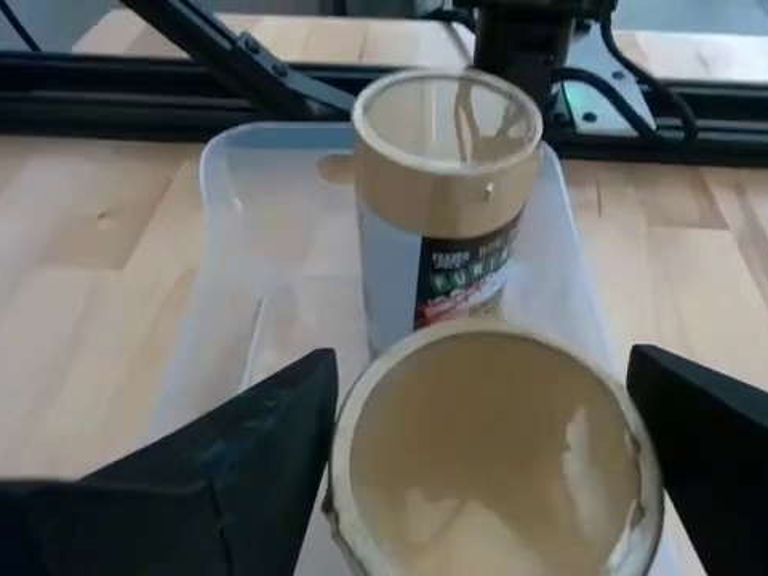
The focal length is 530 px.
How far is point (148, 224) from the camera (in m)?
0.294
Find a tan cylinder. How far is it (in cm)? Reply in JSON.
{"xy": [415, 200], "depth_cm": 16.0}
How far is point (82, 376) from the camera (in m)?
0.230
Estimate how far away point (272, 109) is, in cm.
31.8
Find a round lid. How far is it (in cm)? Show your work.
Position in the image: (450, 120)
Opposite edges: (354, 121), (541, 121)
Span in the image = 541 - 354 = 187 px
True span ≈ 5.9 cm
Depth = focal length · true span / span in the image = 530 · 5.9 / 187 = 16.7 cm
